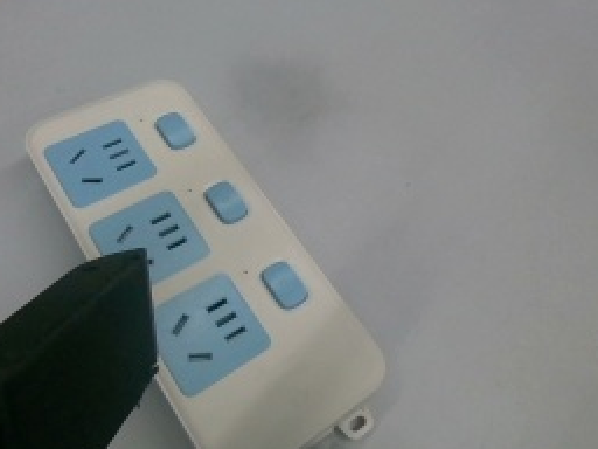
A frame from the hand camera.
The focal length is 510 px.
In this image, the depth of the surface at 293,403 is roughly 17.0 centimeters.
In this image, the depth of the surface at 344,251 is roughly 23.4 centimeters.
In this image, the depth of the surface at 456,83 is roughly 29.7 centimeters.
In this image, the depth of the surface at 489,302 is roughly 22.8 centimeters.
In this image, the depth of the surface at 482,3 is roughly 33.8 centimeters.
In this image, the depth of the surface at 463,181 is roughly 26.2 centimeters.
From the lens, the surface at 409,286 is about 22.8 centimeters away.
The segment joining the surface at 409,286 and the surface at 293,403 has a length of 8.5 centimeters.
